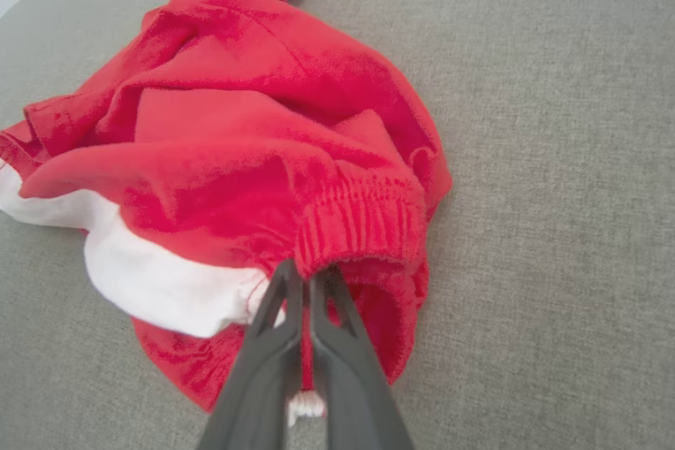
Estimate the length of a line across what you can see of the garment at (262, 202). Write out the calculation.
Actual size ≈ 12.6 cm
Edge pixels: (124, 309), (411, 88)
Size in the image = sqrt((411 - 124)^2 + (309 - 88)^2) = 362 px
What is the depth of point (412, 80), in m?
0.190
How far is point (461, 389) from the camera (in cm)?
13.5
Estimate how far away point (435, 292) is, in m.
0.149
